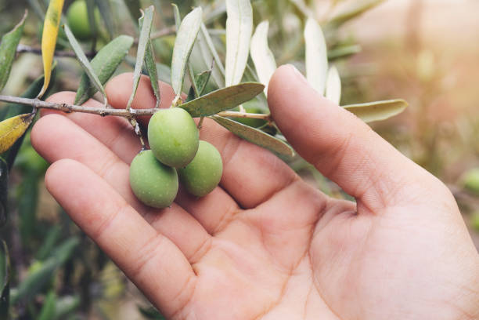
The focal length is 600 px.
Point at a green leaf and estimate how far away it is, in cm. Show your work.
Position in the image: (142, 49)
Edge pixels: (128, 108), (150, 5)
Span in pixels = sqrt((150 - 128)^2 + (108 - 5)^2) = 105 px
Actual span ≈ 3.9 cm
Distance from the camera = focal length * actual span / span in pixels = 600 * 3.9 / 105 = 22.3 cm
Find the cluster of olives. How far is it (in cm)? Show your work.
Position in the image: (174, 161)
Edge pixels: (153, 206), (192, 119)
Span in pixels = sqrt((192 - 153)^2 + (206 - 119)^2) = 95 px
Actual span ≈ 3.7 cm
Distance from the camera = focal length * actual span / span in pixels = 600 * 3.7 / 95 = 23.4 cm
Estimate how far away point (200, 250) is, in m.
0.272
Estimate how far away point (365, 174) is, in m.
0.259
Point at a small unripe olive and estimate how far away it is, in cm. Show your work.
Position in the image: (173, 136)
Edge pixels: (165, 109), (181, 167)
Span in pixels = sqrt((181 - 165)^2 + (167 - 109)^2) = 60 px
Actual span ≈ 2.2 cm
Distance from the camera = focal length * actual span / span in pixels = 600 * 2.2 / 60 = 22.0 cm
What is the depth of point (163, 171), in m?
0.232
